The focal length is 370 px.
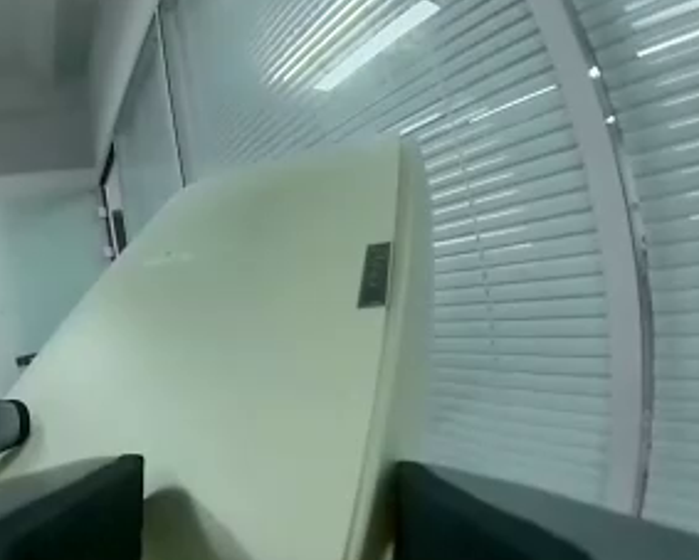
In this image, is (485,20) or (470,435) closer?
(485,20)

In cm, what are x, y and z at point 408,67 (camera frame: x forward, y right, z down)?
(49.9, 9.4, -30.0)

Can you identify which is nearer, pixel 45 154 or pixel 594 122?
pixel 594 122

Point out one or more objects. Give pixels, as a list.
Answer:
- folder (258, 467)

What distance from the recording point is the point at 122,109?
1.636m

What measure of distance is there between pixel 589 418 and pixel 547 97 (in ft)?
1.175

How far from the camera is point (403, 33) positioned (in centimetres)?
49.1

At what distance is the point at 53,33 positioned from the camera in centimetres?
178.2

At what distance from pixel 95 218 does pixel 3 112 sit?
4.031ft

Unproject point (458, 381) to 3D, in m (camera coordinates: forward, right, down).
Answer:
(0.525, 0.156, 0.141)

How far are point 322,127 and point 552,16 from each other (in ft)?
1.319

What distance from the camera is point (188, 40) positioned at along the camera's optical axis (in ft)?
3.190

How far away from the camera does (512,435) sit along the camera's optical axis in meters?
0.472

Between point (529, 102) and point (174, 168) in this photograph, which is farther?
point (174, 168)

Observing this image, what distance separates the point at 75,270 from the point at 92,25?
6.285 ft

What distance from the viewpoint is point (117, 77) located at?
160.1 centimetres

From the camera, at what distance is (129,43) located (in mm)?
1365

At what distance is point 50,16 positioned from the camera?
1628 mm
